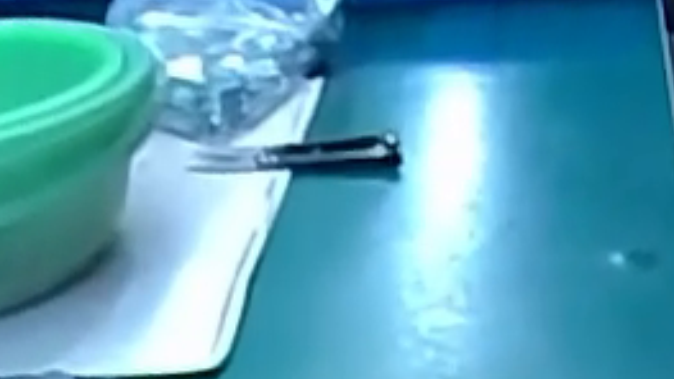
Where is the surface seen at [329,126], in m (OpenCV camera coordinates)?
(-0.004, -0.031, 0.717)

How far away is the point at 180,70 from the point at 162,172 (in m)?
0.07

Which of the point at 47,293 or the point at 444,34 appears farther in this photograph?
the point at 444,34

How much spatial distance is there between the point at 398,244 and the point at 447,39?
248mm

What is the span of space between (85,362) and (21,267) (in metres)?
0.05

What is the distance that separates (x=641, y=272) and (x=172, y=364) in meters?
0.19

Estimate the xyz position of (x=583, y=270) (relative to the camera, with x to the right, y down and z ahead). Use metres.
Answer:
(0.097, 0.032, 0.579)

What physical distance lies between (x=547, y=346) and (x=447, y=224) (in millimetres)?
109

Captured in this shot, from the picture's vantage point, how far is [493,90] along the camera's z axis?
2.452 feet

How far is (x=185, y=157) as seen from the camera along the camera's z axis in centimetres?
72.2

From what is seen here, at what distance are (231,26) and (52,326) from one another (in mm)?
242

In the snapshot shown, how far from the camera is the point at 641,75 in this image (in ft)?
2.41

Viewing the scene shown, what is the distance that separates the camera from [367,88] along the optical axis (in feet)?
2.56

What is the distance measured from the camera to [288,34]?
76.4 cm

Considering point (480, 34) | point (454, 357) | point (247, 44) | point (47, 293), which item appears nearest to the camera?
point (454, 357)

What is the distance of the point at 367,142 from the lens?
2.277 ft

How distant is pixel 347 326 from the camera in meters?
0.56

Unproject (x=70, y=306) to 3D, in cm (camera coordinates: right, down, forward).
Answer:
(-10.9, 4.8, 58.5)

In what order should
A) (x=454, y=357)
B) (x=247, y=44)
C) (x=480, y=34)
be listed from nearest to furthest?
(x=454, y=357)
(x=247, y=44)
(x=480, y=34)

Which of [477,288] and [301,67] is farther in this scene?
[301,67]

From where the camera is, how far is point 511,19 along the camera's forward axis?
0.84 m

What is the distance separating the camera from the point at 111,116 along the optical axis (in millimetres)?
554

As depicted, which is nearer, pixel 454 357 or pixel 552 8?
pixel 454 357
